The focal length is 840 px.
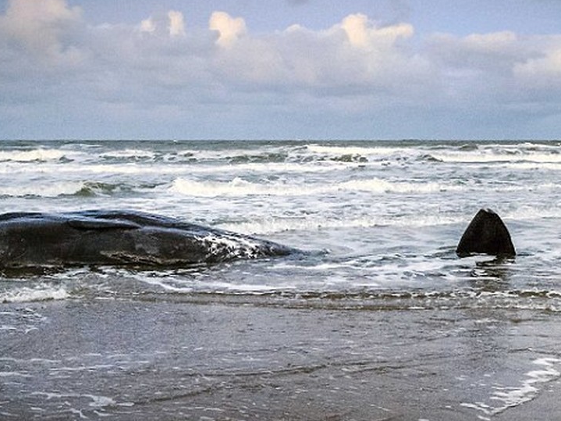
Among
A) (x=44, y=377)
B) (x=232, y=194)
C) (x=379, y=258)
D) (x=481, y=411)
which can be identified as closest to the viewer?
(x=481, y=411)

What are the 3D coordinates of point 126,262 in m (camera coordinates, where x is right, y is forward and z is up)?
(-1.86, 10.53, -0.64)

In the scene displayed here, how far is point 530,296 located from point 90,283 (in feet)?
15.0

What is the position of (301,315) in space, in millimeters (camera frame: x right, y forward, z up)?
(184, 7320, -908)

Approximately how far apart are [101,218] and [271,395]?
276 inches

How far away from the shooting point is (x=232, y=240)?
1128 centimetres

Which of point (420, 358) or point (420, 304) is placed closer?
point (420, 358)

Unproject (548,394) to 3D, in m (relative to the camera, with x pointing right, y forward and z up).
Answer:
(1.57, 4.77, -1.07)

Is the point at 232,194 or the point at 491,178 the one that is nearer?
the point at 232,194

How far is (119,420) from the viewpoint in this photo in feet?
14.7

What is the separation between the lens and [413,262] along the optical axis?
1050 centimetres

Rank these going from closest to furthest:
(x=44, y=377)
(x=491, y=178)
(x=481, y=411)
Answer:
1. (x=481, y=411)
2. (x=44, y=377)
3. (x=491, y=178)

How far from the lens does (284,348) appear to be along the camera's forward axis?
19.8ft

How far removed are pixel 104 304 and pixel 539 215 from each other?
1119cm

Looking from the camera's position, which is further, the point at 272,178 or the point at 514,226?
the point at 272,178

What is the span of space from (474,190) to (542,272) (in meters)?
14.4

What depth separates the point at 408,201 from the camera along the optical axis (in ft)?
67.8

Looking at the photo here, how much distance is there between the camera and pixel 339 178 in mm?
29585

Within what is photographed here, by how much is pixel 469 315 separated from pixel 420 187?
61.3 feet

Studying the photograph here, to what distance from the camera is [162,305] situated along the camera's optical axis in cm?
791

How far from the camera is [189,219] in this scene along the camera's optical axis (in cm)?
1651

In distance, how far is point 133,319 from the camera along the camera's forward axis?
726cm

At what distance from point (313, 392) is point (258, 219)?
10.9 m
